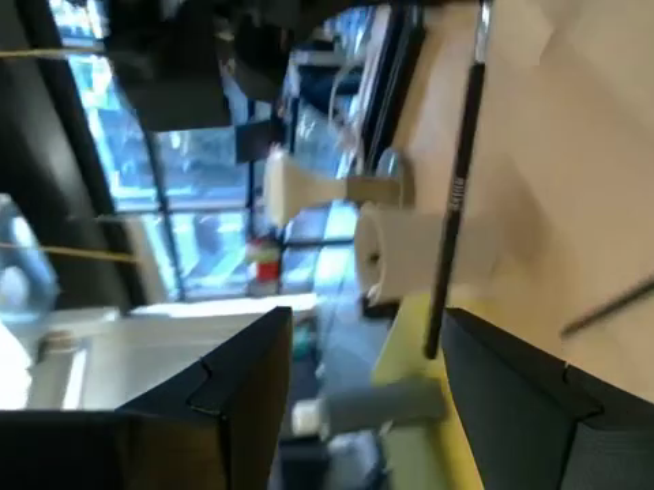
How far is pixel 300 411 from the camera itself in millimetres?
451

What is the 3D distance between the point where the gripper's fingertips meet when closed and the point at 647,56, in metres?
0.236

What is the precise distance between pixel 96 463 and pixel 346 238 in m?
3.168

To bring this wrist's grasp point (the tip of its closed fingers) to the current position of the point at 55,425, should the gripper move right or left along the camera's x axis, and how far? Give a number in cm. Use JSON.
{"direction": "left", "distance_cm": 3.2}

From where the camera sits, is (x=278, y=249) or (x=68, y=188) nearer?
(x=278, y=249)

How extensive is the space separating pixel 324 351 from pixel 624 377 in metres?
4.910

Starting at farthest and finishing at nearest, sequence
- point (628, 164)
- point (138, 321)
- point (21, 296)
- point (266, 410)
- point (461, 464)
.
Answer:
point (138, 321)
point (21, 296)
point (461, 464)
point (628, 164)
point (266, 410)

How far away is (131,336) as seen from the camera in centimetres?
418.1

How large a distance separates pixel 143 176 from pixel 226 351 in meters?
3.969

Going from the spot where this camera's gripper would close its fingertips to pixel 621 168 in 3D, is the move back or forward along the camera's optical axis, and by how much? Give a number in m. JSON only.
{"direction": "forward", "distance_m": 0.143}

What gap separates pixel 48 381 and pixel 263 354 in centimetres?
449.9

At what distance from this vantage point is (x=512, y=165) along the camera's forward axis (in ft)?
1.154

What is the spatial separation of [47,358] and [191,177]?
2036 mm

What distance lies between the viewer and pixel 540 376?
0.070 meters

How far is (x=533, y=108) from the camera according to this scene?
0.324m

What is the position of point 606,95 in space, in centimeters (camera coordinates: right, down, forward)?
(16.6, -8.8, 26.1)

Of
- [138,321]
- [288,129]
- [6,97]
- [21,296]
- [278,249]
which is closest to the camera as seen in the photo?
[288,129]

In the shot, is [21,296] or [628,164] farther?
[21,296]

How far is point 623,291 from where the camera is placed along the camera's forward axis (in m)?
0.255

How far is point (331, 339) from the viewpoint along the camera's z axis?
4707 millimetres

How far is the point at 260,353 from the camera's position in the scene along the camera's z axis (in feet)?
0.256

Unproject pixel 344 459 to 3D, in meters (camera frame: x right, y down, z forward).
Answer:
(0.146, 1.853, 3.772)

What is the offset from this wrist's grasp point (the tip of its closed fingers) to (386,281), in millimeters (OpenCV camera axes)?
(37, 8, 237)

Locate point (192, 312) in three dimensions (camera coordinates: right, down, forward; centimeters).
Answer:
(-136.7, 68.8, 447.2)

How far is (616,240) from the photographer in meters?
0.258

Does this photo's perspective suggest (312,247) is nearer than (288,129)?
No

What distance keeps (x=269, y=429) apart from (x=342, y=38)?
7.685 ft
